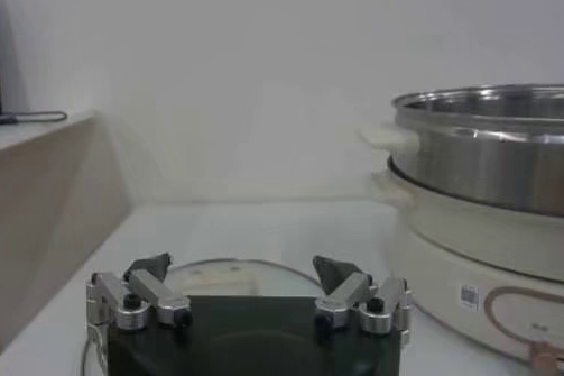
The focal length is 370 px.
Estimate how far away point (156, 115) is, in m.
0.744
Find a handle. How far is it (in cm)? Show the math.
Position in the image: (386, 137)
Edges: (360, 138), (418, 138)
Size in the image = 418 - 360 = 58 px
Real size ≈ 5.6 cm
Depth = focal length * real size / size in the image = 370 * 5.6 / 58 = 35.7 cm
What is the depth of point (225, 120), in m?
0.727
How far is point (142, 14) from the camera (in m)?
0.696
